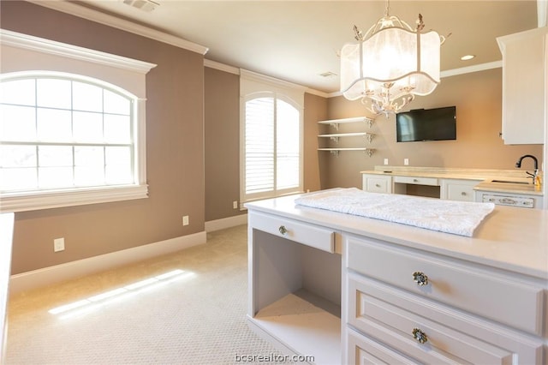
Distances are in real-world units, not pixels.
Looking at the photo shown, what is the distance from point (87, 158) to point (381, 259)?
9.66 ft

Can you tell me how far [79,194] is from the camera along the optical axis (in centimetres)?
270

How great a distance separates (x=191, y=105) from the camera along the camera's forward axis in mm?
3531

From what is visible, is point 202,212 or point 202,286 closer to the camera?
point 202,286

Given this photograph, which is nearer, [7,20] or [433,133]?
[7,20]

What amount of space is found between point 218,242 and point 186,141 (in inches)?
55.3

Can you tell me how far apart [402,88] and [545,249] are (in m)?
1.49

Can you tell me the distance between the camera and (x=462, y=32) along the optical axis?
124 inches

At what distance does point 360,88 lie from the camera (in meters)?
2.20

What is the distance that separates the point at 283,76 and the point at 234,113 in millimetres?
1221

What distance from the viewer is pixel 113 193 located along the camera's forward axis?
114 inches

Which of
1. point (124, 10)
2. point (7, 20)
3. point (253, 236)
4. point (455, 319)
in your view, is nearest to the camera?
point (455, 319)

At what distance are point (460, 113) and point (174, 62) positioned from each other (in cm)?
437

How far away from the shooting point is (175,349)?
171 centimetres

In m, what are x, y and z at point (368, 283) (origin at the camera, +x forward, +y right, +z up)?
(1.20, 0.41, -0.43)

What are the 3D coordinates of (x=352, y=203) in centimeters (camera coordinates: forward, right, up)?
(159, 45, -12)

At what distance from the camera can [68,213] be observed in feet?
8.74

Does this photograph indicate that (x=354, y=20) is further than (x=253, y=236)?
Yes

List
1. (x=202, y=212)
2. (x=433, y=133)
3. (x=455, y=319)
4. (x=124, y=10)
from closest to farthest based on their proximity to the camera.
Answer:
(x=455, y=319)
(x=124, y=10)
(x=202, y=212)
(x=433, y=133)

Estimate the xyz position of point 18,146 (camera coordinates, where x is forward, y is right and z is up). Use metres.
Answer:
(2.42, -2.23, 0.32)

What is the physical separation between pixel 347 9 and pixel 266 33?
3.13 feet

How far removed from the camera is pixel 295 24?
2.99m

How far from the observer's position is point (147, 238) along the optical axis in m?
3.19
